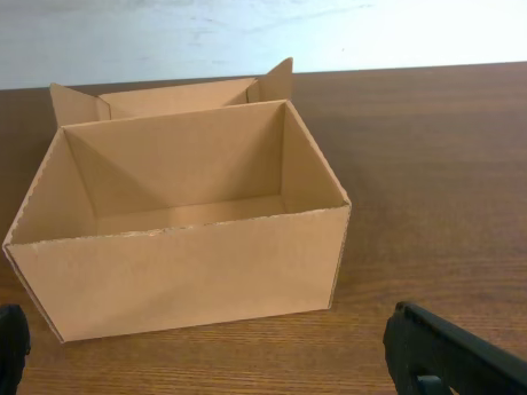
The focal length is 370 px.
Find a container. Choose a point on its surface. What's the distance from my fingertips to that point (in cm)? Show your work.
Where the fingertips would meet: pixel (209, 321), depth ≈ 9.5 cm
Container: pixel (178, 274), depth ≈ 23.0 cm
Ahead = object depth - fingertip depth = 23.0 - 9.5 = 13.5 cm
Right of the fingertips ≈ -2.1 cm
Down from the fingertips ≈ 1.8 cm
Total distance = √(ahead² + right² + down²) = √(13.5² + (-2.1)² + 1.8²) = 13.8 cm
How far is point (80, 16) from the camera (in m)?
0.563
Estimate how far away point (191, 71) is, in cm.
60.5
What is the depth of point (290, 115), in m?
0.297
